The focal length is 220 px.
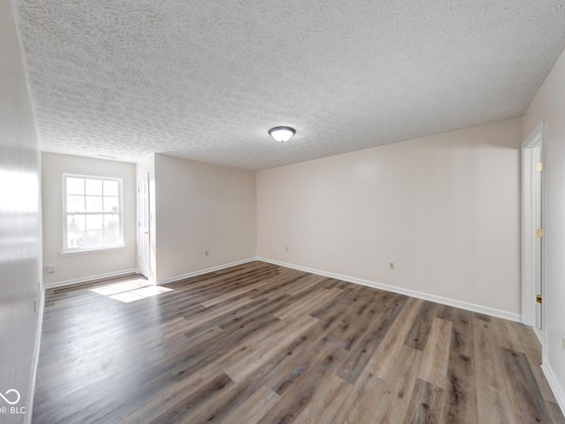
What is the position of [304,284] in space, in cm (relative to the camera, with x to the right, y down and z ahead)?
(41, 133, 404)

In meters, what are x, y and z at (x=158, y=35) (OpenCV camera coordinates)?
(-0.77, -1.09, 1.37)

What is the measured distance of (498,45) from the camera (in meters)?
1.46

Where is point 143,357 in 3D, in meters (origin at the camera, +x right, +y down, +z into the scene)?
(-1.32, 1.39, 2.11)

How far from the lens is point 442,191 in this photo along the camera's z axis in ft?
10.4

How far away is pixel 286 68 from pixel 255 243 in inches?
189

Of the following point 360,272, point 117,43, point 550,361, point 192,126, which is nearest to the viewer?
point 117,43

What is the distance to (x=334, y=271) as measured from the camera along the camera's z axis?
4.41m

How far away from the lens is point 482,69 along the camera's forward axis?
1.71 metres

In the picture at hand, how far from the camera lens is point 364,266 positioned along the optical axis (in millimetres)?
3979

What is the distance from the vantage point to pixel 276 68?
1.68m

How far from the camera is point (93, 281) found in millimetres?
4281

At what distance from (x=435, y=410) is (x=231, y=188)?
4942 millimetres

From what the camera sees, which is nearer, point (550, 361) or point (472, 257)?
point (550, 361)

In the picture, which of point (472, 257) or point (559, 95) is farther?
point (472, 257)

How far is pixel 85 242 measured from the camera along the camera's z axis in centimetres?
438

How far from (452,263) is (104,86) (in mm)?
4486

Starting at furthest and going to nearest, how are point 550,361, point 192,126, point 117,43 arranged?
point 192,126
point 550,361
point 117,43

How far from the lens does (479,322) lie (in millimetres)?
2636

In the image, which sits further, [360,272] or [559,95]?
[360,272]

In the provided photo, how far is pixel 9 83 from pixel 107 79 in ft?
2.50

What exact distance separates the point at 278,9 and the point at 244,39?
0.98 feet

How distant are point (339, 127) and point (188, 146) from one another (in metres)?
2.44
